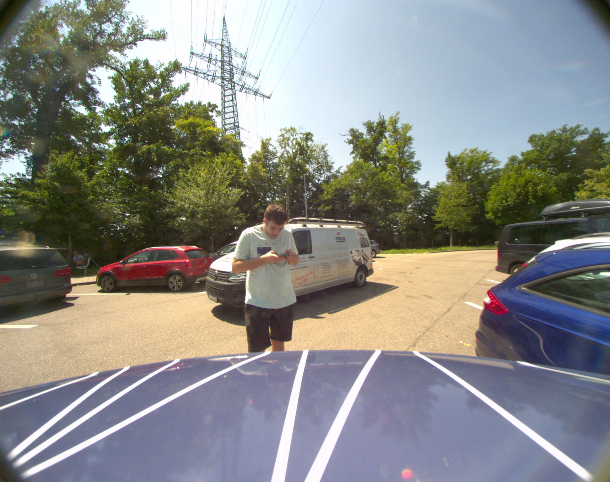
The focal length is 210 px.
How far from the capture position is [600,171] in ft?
45.8

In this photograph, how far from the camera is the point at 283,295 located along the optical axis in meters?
1.92

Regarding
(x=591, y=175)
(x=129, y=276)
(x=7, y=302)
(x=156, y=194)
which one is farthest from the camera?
(x=156, y=194)

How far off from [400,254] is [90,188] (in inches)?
910

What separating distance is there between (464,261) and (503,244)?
27.9ft

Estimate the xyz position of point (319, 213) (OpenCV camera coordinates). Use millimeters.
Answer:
(1727, -3797, 27584)

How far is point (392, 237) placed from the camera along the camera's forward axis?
3020 centimetres

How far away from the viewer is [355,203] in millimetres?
25596

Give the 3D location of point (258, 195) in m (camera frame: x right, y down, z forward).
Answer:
(-5.46, -5.49, 24.67)

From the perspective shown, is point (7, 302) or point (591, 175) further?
point (591, 175)

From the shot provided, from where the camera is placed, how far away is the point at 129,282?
697cm

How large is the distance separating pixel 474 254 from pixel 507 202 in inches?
494

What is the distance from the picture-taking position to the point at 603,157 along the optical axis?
1395 centimetres

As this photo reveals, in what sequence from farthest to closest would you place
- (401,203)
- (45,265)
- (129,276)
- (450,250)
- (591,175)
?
1. (401,203)
2. (450,250)
3. (591,175)
4. (129,276)
5. (45,265)

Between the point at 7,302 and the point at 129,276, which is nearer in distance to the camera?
the point at 7,302

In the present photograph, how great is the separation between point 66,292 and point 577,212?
1362 cm

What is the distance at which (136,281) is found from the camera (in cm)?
695

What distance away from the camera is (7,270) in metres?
5.11

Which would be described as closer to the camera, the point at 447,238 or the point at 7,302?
the point at 7,302

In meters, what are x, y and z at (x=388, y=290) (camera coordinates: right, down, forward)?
(2.64, 1.52, 6.88)

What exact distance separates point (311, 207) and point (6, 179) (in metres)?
28.1

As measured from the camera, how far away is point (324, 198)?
26476 millimetres

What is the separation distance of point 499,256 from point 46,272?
1320 centimetres
